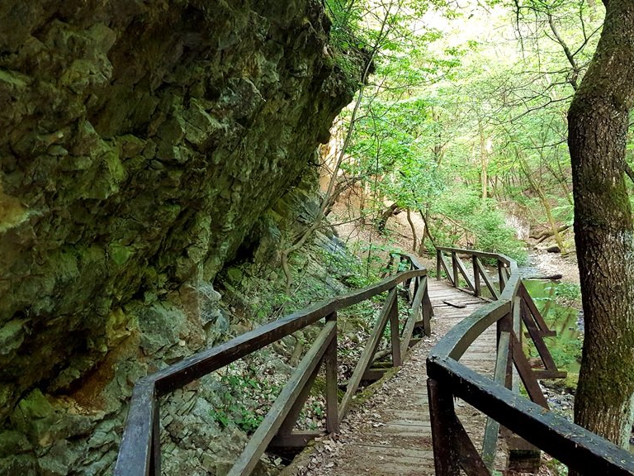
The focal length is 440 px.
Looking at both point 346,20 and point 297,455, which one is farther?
point 346,20

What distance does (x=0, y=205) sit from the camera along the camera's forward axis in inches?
101

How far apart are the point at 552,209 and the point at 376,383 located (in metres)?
24.2

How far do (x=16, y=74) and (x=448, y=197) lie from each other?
20574 mm

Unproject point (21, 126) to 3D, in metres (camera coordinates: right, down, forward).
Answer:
(-1.76, -0.66, 2.52)

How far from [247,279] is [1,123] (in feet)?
17.2

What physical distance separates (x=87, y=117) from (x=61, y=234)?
2.87ft

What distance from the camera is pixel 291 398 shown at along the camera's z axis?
3.10 metres

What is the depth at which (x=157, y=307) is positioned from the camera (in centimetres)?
459

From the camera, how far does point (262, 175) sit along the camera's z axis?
21.7 feet

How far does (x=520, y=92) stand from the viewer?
48.4 ft

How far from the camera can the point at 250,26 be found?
14.5 feet

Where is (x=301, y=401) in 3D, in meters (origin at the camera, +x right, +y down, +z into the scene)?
(-0.12, 1.26, 3.40)

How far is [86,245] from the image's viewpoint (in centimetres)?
347

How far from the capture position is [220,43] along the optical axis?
12.9ft

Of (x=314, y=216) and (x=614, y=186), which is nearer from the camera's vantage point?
(x=614, y=186)

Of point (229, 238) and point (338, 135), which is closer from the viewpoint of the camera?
point (229, 238)

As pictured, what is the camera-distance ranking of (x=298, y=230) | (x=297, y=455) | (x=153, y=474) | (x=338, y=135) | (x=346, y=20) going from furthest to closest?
1. (x=338, y=135)
2. (x=298, y=230)
3. (x=346, y=20)
4. (x=297, y=455)
5. (x=153, y=474)

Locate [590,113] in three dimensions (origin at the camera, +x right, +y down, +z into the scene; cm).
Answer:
(219, -100, 365)

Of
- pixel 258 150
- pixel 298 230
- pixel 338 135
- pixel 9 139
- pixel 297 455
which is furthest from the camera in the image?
pixel 338 135

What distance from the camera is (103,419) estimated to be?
146 inches

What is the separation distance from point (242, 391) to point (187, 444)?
1.22m

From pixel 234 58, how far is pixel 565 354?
9368 mm
